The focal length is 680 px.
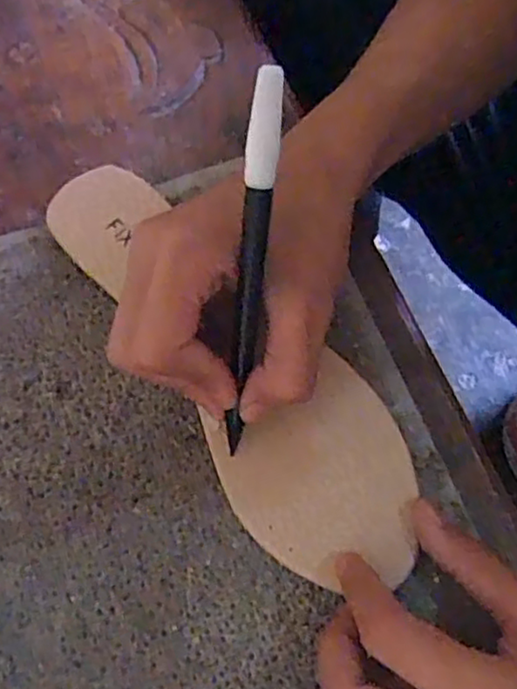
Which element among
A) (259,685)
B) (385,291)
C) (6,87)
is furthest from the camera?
(6,87)

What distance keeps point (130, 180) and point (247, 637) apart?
8.52 inches

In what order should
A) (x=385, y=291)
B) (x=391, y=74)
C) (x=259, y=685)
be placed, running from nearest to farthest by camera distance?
(x=259, y=685) → (x=391, y=74) → (x=385, y=291)

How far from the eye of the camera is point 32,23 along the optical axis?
1.325ft

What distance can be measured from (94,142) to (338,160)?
0.155 meters

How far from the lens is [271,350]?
0.254m

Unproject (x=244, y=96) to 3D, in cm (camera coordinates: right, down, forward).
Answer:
(-0.8, -13.9, 38.4)

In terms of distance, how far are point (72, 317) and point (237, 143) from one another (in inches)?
5.34

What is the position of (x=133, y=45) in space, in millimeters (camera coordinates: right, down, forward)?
(-72, -172, 396)

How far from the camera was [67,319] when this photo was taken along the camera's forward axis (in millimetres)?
314

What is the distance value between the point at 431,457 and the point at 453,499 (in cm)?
2.0

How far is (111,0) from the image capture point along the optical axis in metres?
0.413

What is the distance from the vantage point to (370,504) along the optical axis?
28.0 cm

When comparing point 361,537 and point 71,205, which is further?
point 71,205

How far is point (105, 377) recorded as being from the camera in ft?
1.000

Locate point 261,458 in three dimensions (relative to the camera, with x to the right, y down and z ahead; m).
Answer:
(0.001, 0.049, 0.287)

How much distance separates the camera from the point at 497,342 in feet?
2.547

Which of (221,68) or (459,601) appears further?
(221,68)

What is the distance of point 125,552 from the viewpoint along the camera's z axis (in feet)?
0.902

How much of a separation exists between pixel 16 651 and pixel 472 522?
0.627 feet

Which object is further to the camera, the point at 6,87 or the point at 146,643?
the point at 6,87

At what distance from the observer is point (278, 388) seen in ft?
0.839

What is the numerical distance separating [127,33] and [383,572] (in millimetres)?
327
